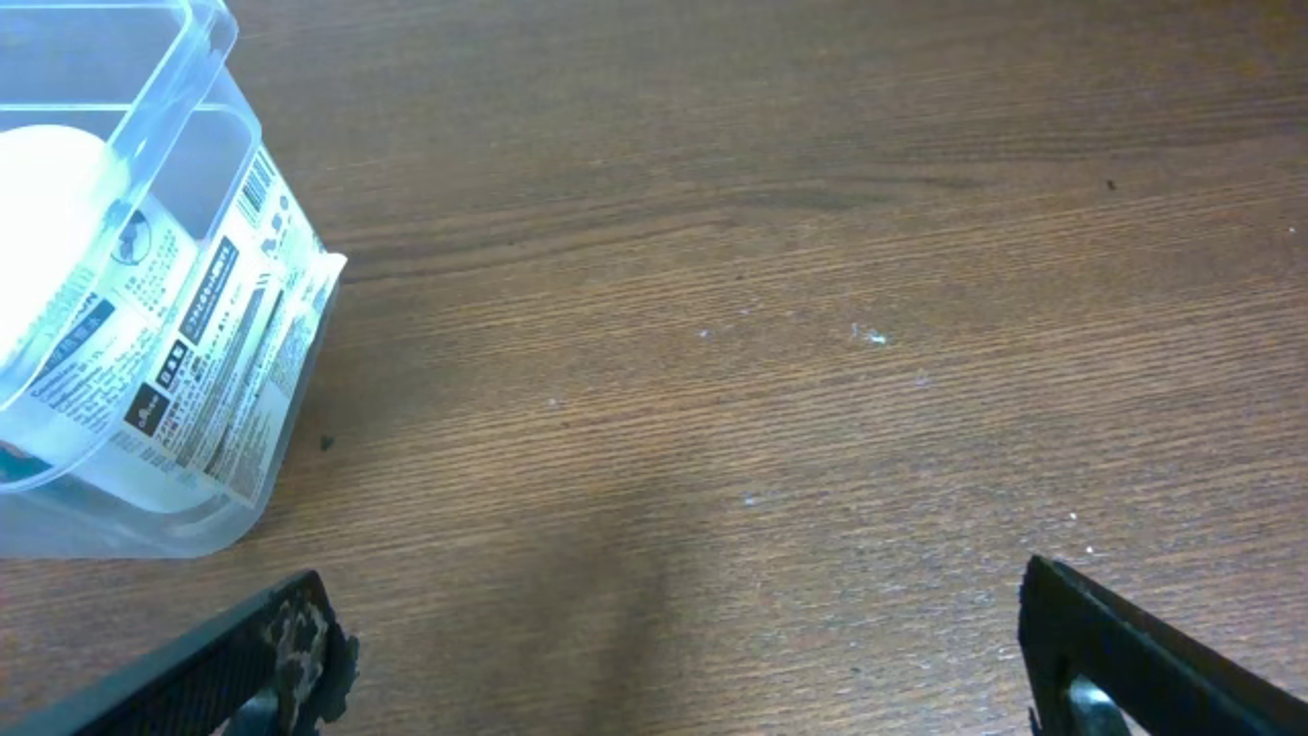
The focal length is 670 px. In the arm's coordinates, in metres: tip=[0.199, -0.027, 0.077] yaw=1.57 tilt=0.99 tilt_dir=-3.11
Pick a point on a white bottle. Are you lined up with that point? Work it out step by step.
White bottle: at (84, 307)
Spot straight below the gripper: (662, 686)
Error right in the picture ≈ -0.118 m
Error up in the picture ≈ 0.061 m
Picture right, in the arm's axes = (cos(yaw), sin(yaw)) = (cos(1.57), sin(1.57)) = (0.001, 1.000)
Picture up, in the arm's axes = (-sin(yaw), cos(yaw)) = (-1.000, 0.001)
Move = error right · picture right + error up · picture up = -0.118 · (0.001, 1.000) + 0.061 · (-1.000, 0.001) = (-0.061, -0.118) m
Target = tip + move = (0.199, -0.027) + (-0.061, -0.118) = (0.138, -0.145) m
Length of the move = √((-0.061)² + (-0.118)²) = 0.133 m
Lined up (within 0.02 m)? 0.133 ≥ 0.02, so no
